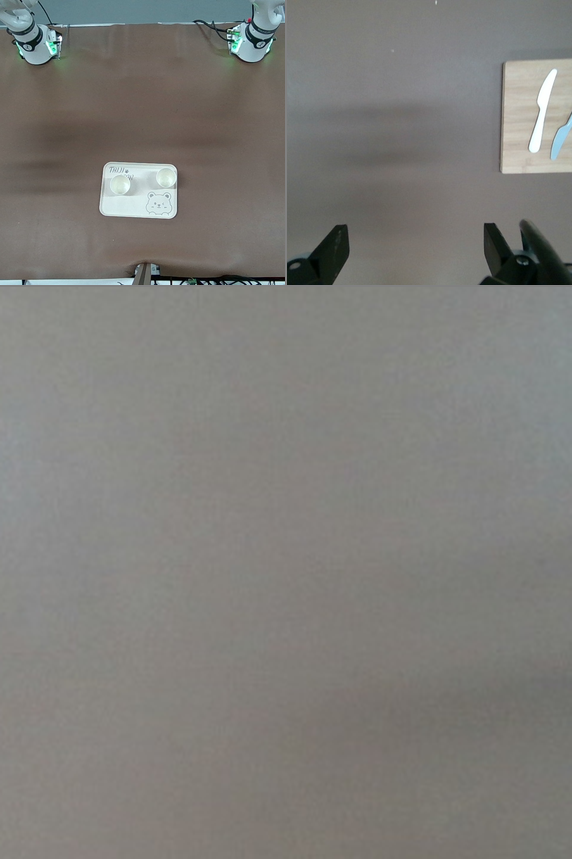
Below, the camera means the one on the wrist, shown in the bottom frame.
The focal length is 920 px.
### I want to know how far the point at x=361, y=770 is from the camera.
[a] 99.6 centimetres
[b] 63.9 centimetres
[b] 63.9 centimetres

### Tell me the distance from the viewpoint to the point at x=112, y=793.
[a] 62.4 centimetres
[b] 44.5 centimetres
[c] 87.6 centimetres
[a] 62.4 centimetres

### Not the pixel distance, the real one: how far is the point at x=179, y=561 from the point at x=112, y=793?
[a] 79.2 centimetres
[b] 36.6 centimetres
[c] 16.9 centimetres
[c] 16.9 centimetres

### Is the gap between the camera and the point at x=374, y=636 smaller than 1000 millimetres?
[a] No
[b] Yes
[b] Yes

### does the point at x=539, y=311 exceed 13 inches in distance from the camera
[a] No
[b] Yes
[b] Yes

